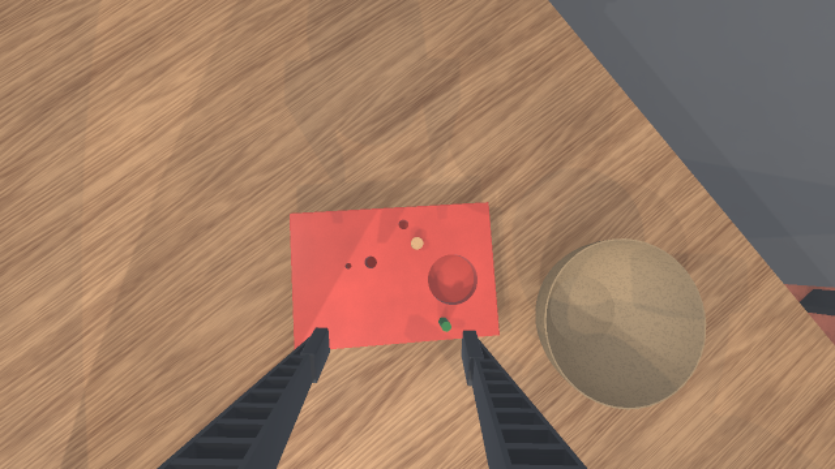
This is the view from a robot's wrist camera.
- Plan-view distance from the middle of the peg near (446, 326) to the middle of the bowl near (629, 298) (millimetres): 116
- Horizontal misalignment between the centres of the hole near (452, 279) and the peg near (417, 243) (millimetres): 37
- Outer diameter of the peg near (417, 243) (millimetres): 9
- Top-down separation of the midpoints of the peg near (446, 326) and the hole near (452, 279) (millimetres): 31
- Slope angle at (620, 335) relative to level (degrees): 40
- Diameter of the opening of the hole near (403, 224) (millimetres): 7
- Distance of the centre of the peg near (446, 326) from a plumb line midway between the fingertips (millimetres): 33
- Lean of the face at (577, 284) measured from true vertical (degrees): 89
